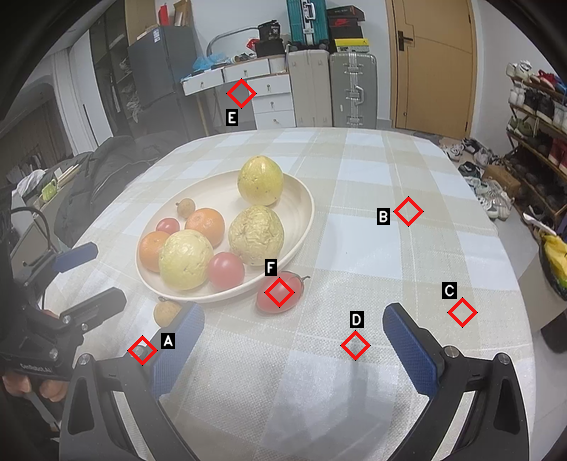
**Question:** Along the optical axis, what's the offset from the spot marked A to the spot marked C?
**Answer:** 3.5 inches

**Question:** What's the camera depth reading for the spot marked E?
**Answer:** 76.7 inches

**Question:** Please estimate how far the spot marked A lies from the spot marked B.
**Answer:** 11.7 inches

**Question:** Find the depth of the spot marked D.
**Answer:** 6.0 inches

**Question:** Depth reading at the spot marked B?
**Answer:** 10.0 inches

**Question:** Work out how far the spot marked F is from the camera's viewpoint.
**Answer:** 6.5 inches

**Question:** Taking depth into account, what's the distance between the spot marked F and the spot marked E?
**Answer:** 100.4 inches

